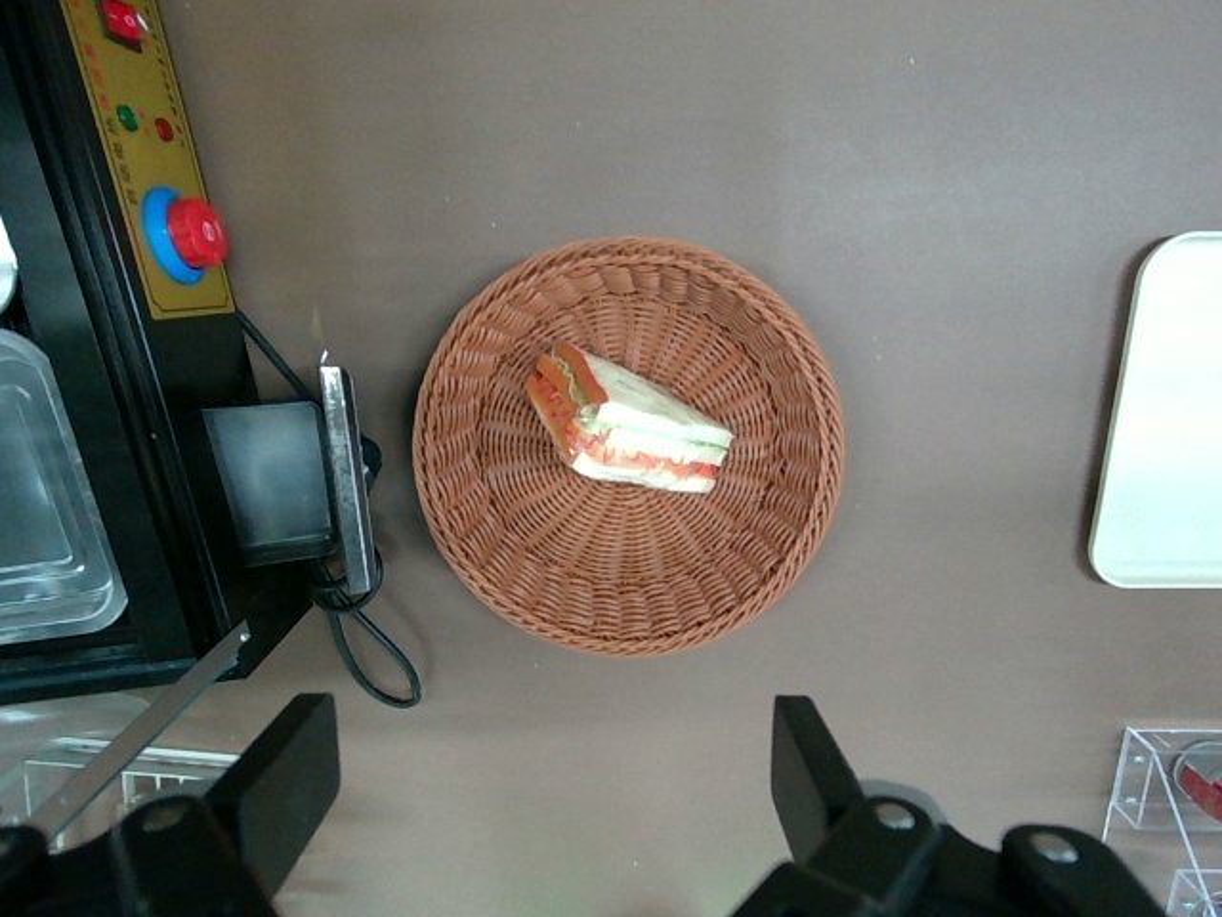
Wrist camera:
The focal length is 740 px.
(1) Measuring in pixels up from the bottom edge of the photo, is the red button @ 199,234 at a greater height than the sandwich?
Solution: yes
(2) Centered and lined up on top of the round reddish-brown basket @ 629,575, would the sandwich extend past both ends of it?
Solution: no
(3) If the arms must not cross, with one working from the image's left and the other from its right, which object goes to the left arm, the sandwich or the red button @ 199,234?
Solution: the red button
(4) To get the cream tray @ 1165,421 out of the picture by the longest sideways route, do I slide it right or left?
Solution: left
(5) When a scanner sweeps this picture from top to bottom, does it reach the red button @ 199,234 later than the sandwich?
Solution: no
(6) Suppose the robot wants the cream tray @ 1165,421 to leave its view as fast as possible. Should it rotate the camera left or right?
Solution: left
